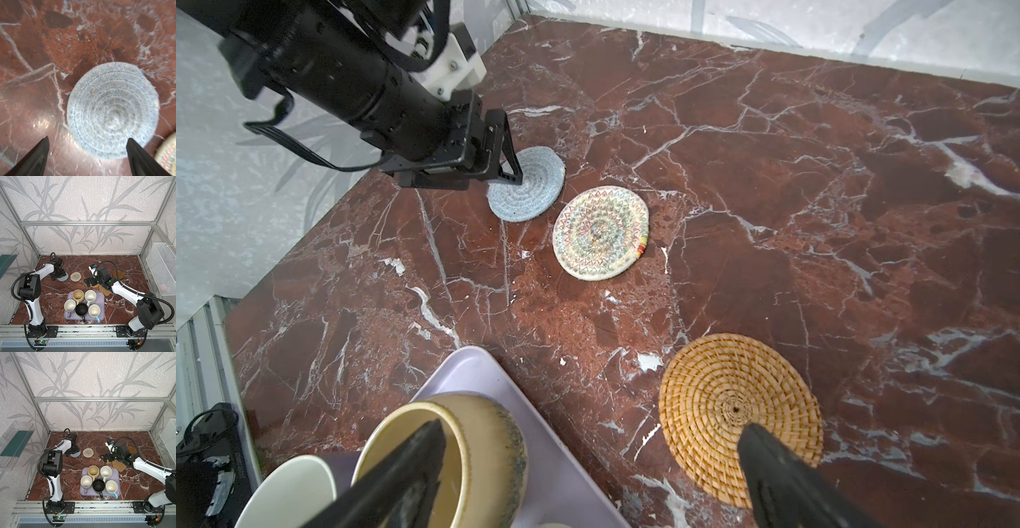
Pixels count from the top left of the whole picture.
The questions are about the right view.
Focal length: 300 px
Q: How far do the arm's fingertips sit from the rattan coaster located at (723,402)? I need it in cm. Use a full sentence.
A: The separation between the fingertips and the rattan coaster located at (723,402) measures 17.1 cm.
